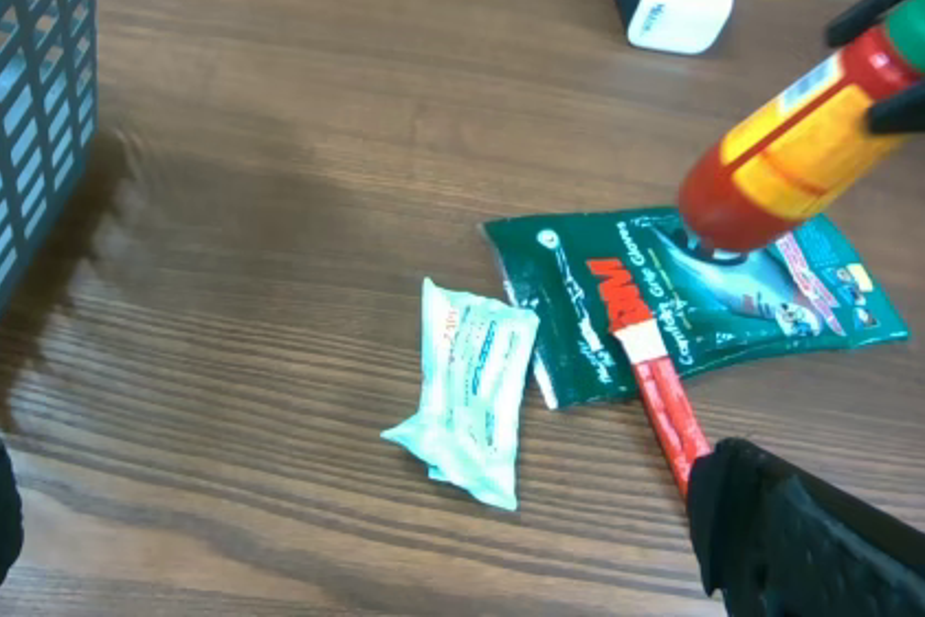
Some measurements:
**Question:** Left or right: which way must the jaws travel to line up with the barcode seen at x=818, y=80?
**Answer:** right

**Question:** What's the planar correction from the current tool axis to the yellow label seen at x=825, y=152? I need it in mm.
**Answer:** right 211 mm and down 41 mm

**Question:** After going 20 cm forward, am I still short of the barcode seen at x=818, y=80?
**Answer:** yes

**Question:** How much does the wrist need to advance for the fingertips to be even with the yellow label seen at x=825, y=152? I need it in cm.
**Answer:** 23.6 cm

